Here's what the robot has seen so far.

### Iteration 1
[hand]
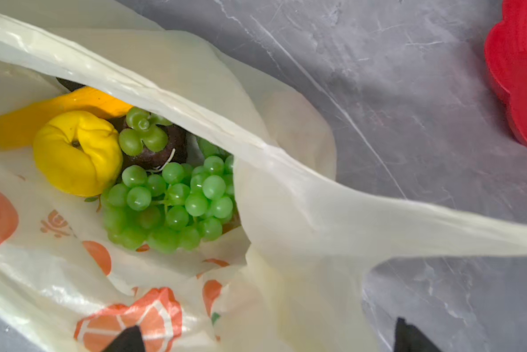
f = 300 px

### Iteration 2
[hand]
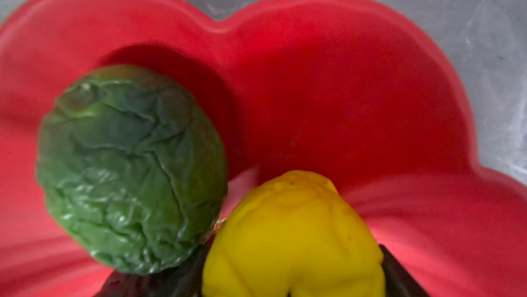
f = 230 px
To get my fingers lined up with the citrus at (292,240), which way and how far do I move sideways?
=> 0.2 centimeters right.
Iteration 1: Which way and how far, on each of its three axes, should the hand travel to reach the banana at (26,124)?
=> Approximately 20.0 centimeters left, 0.7 centimeters up and 17.9 centimeters forward.
